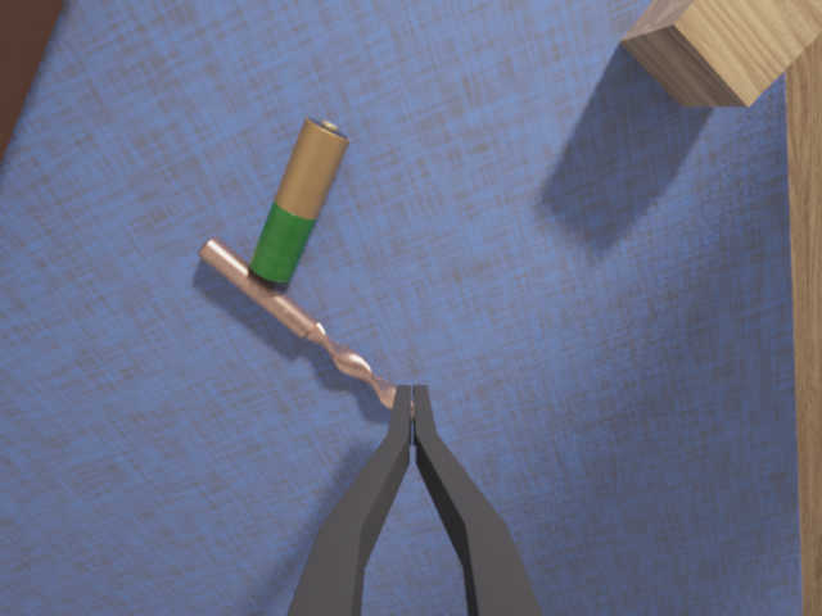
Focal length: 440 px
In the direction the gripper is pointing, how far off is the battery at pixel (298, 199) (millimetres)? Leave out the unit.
10

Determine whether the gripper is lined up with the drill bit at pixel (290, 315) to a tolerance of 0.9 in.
Nope

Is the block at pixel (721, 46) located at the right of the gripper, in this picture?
Yep

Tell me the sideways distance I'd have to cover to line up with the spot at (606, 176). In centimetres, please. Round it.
right 6

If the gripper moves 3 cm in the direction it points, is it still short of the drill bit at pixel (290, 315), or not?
Nope

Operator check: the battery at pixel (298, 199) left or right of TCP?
left

